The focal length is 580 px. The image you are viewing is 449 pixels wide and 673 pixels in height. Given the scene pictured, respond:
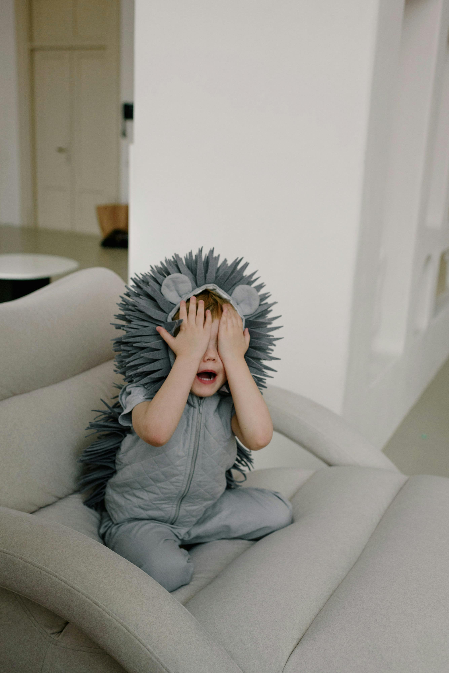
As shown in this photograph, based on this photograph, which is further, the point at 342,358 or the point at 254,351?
the point at 342,358

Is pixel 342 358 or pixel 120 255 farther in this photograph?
pixel 120 255

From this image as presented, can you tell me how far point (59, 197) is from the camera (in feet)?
26.0

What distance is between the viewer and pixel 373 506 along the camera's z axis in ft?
4.02

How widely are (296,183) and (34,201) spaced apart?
23.7ft

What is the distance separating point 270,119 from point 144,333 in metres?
0.88

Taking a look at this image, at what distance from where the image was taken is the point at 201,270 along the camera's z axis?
1120 millimetres

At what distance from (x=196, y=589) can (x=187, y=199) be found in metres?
1.18

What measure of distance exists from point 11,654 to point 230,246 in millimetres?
1229

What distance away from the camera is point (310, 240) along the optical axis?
1.68 metres

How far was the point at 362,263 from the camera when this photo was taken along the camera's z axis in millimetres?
1692

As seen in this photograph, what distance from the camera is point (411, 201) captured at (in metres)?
2.26

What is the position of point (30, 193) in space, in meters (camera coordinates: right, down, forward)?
(-2.67, -1.98, 8.06)

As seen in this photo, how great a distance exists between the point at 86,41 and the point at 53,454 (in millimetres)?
7194

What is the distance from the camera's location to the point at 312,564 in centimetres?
102

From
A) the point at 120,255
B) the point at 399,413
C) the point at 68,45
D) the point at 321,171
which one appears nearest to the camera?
the point at 321,171

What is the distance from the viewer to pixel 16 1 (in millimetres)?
7312

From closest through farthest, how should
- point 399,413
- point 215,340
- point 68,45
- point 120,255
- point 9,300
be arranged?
point 215,340 < point 399,413 < point 9,300 < point 120,255 < point 68,45

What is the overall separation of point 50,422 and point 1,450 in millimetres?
130

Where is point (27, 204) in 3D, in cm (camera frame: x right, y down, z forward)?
(-273, -183, 810)

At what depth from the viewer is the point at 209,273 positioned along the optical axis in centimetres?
112

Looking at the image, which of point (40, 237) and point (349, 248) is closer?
point (349, 248)

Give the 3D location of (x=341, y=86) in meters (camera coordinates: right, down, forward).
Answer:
(0.31, -0.67, 1.55)
